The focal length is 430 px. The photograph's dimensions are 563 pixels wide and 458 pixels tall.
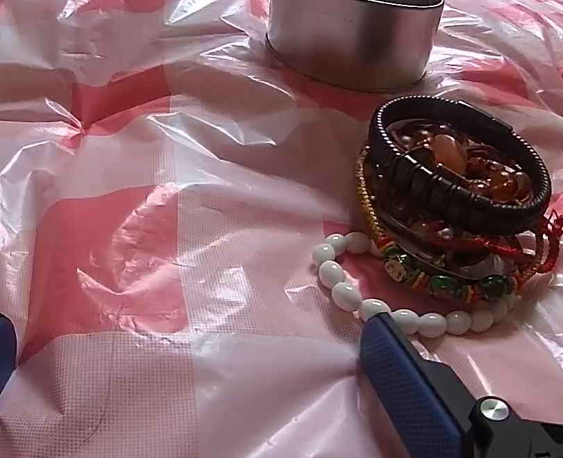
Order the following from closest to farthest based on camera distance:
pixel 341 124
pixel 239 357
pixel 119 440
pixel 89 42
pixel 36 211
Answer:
pixel 119 440
pixel 239 357
pixel 36 211
pixel 341 124
pixel 89 42

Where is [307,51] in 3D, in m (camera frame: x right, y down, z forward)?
(0.016, -0.090, 0.207)

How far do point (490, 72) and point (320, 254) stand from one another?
184 mm

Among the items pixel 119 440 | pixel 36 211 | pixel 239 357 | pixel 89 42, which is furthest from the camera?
pixel 89 42

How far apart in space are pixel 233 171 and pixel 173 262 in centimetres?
5.6

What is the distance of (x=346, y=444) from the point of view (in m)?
0.096

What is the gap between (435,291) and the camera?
5.14 inches

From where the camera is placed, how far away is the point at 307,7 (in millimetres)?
191

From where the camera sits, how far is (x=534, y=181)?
15.0cm

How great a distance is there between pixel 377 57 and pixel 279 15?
5.7 cm

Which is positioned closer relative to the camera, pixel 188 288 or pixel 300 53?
pixel 188 288

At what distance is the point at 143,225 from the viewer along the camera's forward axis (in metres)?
0.125

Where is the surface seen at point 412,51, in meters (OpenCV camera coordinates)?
(0.072, -0.089, 0.203)

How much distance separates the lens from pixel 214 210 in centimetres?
14.0

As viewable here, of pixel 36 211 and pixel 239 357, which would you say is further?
pixel 36 211

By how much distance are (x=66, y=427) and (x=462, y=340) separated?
4.55 inches

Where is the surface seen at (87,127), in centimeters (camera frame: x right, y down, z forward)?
(-9.2, -4.9, 18.6)

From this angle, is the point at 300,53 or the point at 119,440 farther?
the point at 300,53

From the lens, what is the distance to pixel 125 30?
8.37 inches

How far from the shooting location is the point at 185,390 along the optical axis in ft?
0.303

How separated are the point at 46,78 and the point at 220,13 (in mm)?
111

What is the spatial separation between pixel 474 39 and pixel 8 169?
29.5 centimetres

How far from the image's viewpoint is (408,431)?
0.291 feet
